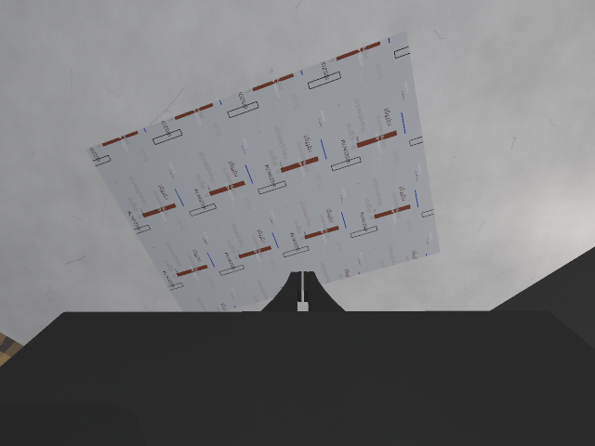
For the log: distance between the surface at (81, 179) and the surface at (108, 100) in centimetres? 8.2 centimetres.
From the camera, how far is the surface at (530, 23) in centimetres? 22.5 centimetres.
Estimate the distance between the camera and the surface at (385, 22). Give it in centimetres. 22.5 centimetres.
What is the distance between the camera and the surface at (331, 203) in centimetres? 28.2 centimetres.
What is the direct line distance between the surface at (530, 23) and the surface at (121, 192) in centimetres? 38.3 centimetres.
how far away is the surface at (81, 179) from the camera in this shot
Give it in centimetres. 27.3 centimetres.
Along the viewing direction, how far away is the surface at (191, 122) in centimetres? 25.3 centimetres.
